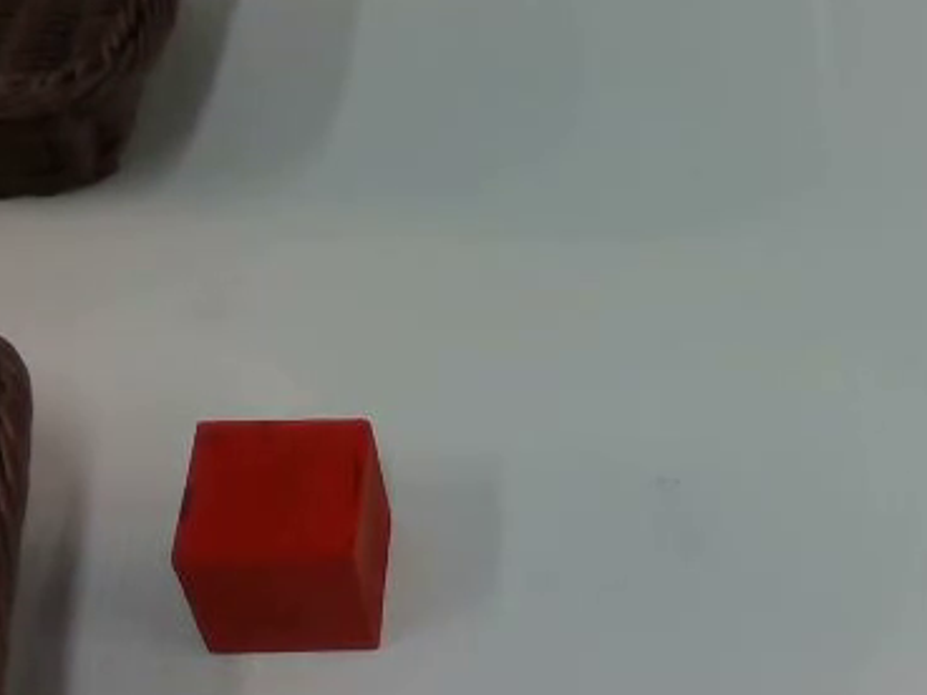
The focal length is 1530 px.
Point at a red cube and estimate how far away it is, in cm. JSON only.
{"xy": [280, 537], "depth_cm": 40.6}
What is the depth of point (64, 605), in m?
0.456
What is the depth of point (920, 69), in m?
0.618
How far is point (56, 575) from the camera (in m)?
0.463
